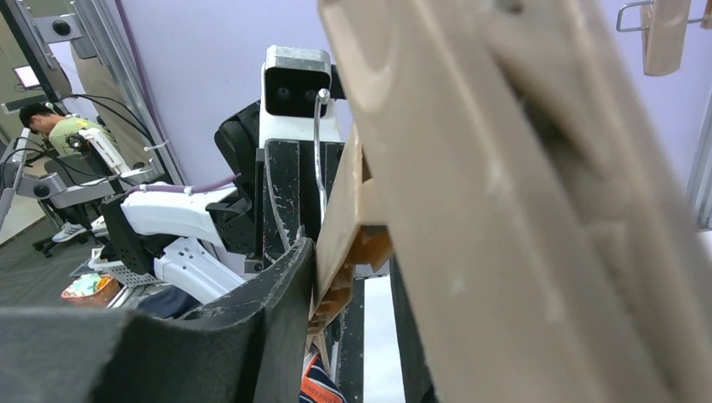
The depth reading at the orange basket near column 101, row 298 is 208.5 centimetres.
